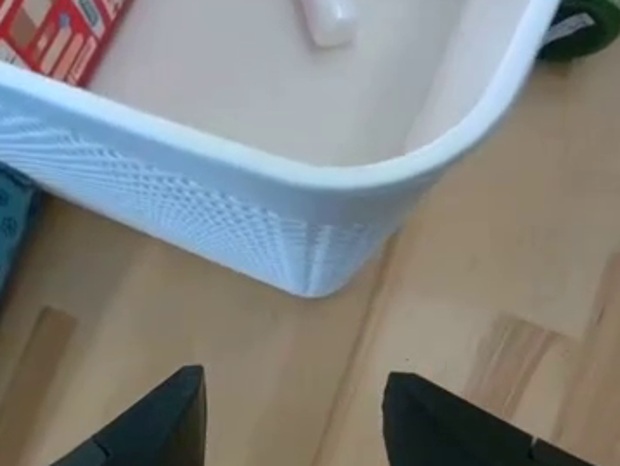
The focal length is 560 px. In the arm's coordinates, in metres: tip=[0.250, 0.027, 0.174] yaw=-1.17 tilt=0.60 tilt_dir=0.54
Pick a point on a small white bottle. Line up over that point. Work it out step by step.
Small white bottle: pixel (326, 30)
Spot straight below the gripper: (300, 419)
Gap right in the picture ≈ 0.020 m
Gap up in the picture ≈ 0.209 m
Picture right, in the arm's axes = (cos(yaw), sin(yaw)) = (cos(-1.17), sin(-1.17)) = (0.390, -0.921)
Picture up, in the arm's axes = (-sin(yaw), cos(yaw)) = (0.921, 0.390)
Move = gap right * picture right + gap up * picture up = 0.020 * (0.390, -0.921) + 0.209 * (0.921, 0.390) = (0.200, 0.063) m
Target = tip + move = (0.250, 0.027) + (0.200, 0.063) = (0.450, 0.090) m
Length of the move = sqrt(0.200^2 + 0.063^2) = 0.210 m
Lined up to begin with (within 0.02 m)? 0.210 >= 0.02, so no
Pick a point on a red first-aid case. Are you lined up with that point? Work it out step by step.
Red first-aid case: pixel (33, 19)
Spot straight below the gripper: (300, 419)
Gap right in the picture ≈ -0.121 m
Gap up in the picture ≈ 0.185 m
Picture right, in the arm's axes = (cos(yaw), sin(yaw)) = (cos(-1.17), sin(-1.17)) = (0.390, -0.921)
Picture up, in the arm's axes = (-sin(yaw), cos(yaw)) = (0.921, 0.390)
Move = gap right * picture right + gap up * picture up = -0.121 * (0.390, -0.921) + 0.185 * (0.921, 0.390) = (0.123, 0.184) m
Target = tip + move = (0.250, 0.027) + (0.123, 0.184) = (0.373, 0.211) m
Length of the move = sqrt(0.123^2 + 0.184^2) = 0.221 m
Lined up (within 0.02 m)? 0.221 >= 0.02, so no
